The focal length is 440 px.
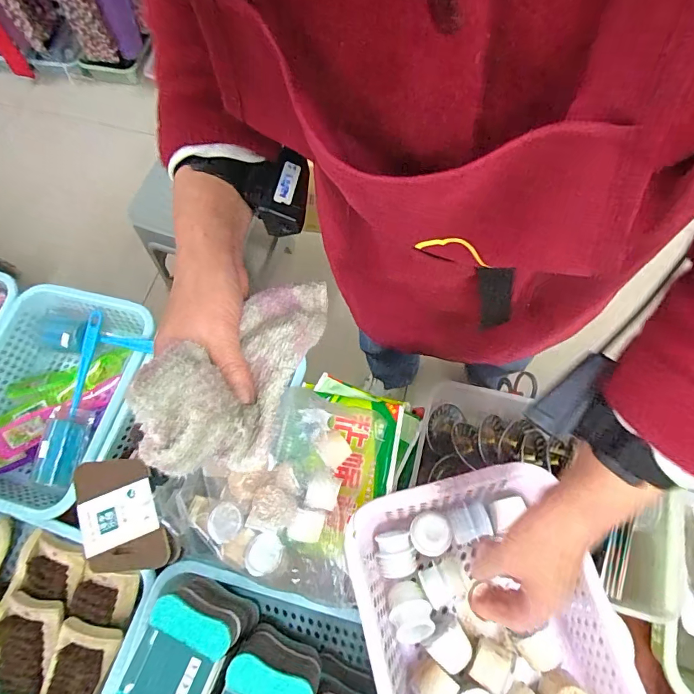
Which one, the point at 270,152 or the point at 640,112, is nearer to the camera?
the point at 640,112

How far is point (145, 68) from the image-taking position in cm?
150.8

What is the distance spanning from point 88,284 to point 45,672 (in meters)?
1.281

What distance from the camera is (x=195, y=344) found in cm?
29.1

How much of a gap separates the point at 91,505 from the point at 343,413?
0.981 feet

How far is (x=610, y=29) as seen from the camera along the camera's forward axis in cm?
12.6

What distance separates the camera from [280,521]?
477 mm

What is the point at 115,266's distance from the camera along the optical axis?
1648 millimetres

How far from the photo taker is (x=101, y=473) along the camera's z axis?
0.498 meters

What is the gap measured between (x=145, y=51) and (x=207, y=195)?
1.572 meters

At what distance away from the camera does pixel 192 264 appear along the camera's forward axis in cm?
30.0

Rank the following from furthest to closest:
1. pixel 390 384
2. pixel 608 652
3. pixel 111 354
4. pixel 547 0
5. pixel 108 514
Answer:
pixel 390 384 → pixel 111 354 → pixel 108 514 → pixel 608 652 → pixel 547 0

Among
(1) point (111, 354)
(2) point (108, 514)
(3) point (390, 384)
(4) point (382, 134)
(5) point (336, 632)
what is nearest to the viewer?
(4) point (382, 134)

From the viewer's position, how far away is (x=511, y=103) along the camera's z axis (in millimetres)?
168

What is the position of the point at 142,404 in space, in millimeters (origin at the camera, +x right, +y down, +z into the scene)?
(-119, 33, 253)

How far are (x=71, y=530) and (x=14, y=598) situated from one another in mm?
90

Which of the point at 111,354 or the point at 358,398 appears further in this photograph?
the point at 111,354

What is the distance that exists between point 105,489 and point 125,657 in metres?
0.195

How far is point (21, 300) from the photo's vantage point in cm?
67.2

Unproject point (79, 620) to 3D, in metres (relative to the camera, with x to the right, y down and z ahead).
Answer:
(-0.312, 0.319, 0.509)

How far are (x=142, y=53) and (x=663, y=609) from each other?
76.10 inches

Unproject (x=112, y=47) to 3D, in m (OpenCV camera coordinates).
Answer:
(-0.732, -0.933, 1.362)
